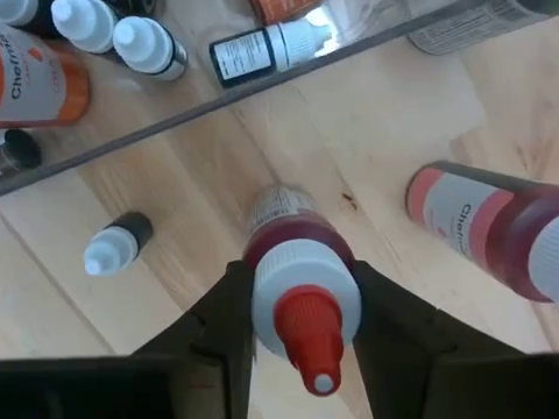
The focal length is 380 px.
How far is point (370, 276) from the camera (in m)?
0.095
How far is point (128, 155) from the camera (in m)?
0.175
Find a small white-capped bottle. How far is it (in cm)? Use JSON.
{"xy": [151, 51], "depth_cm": 12.5}
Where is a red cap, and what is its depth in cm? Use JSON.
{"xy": [306, 309], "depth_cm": 7.8}
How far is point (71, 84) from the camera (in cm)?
14.9
